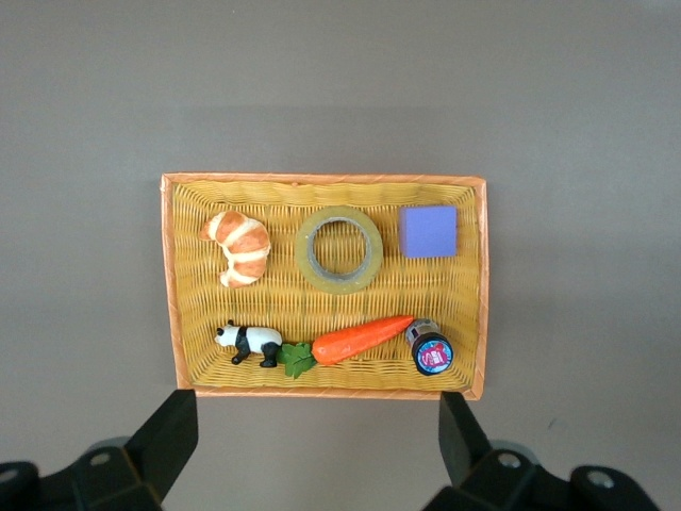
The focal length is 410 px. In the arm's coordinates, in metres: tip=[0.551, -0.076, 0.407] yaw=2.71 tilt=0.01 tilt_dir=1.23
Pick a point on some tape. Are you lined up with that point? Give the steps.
Tape: pixel (332, 282)
Where the gripper would land: (336, 282)
Gap right in the image ≈ -0.005 m
Gap up in the image ≈ -0.001 m
Image right, in the arm's axes = (cos(yaw), sin(yaw)) = (cos(2.71), sin(2.71)) = (-0.908, 0.418)
Image up, in the arm's axes = (-sin(yaw), cos(yaw)) = (-0.418, -0.908)
Move = gap right × image right + gap up × image up = -0.005 × (-0.908, 0.418) + (-0.001) × (-0.418, -0.908) = (0.005, -0.001) m
New position = tip + move = (0.551, -0.076) + (0.005, -0.001) = (0.556, -0.077) m
Distance to move = √(0.005² + (-0.001)²) = 0.005 m
Lined up (within 0.02 m)? 0.005 < 0.02, so yes
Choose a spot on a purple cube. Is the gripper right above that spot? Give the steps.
Purple cube: pixel (427, 226)
Where the gripper would land: (336, 282)
Gap right in the image ≈ 0.112 m
Gap up in the image ≈ 0.068 m
Image right, in the arm's axes = (cos(yaw), sin(yaw)) = (cos(2.71), sin(2.71)) = (-0.908, 0.418)
Image up, in the arm's axes = (-sin(yaw), cos(yaw)) = (-0.418, -0.908)
Move = gap right × image right + gap up × image up = 0.112 × (-0.908, 0.418) + 0.068 × (-0.418, -0.908) = (-0.130, -0.015) m
New position = tip + move = (0.551, -0.076) + (-0.130, -0.015) = (0.421, -0.091) m
Distance to move = √((-0.130)² + (-0.015)²) = 0.131 m
Lined up (within 0.02 m)? 0.131 ≥ 0.02, so no
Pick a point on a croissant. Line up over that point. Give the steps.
Croissant: pixel (239, 234)
Where the gripper would land: (336, 282)
Gap right in the image ≈ -0.119 m
Gap up in the image ≈ 0.062 m
Image right, in the arm's axes = (cos(yaw), sin(yaw)) = (cos(2.71), sin(2.71)) = (-0.908, 0.418)
Image up, in the arm's axes = (-sin(yaw), cos(yaw)) = (-0.418, -0.908)
Move = gap right × image right + gap up × image up = -0.119 × (-0.908, 0.418) + 0.062 × (-0.418, -0.908) = (0.082, -0.106) m
New position = tip + move = (0.551, -0.076) + (0.082, -0.106) = (0.633, -0.182) m
Distance to move = √(0.082² + (-0.106)²) = 0.134 m
Lined up to begin with (within 0.02 m)? 0.134 ≥ 0.02, so no
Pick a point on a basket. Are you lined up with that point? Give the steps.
Basket: pixel (443, 290)
Where the gripper would land: (336, 282)
Gap right in the image ≈ 0.146 m
Gap up in the image ≈ -0.021 m
Image right, in the arm's axes = (cos(yaw), sin(yaw)) = (cos(2.71), sin(2.71)) = (-0.908, 0.418)
Image up, in the arm's axes = (-sin(yaw), cos(yaw)) = (-0.418, -0.908)
Move = gap right × image right + gap up × image up = 0.146 × (-0.908, 0.418) + (-0.021) × (-0.418, -0.908) = (-0.124, 0.080) m
New position = tip + move = (0.551, -0.076) + (-0.124, 0.080) = (0.427, 0.004) m
Distance to move = √((-0.124)² + 0.080²) = 0.148 m
Lined up (within 0.02 m)? 0.148 ≥ 0.02, so no
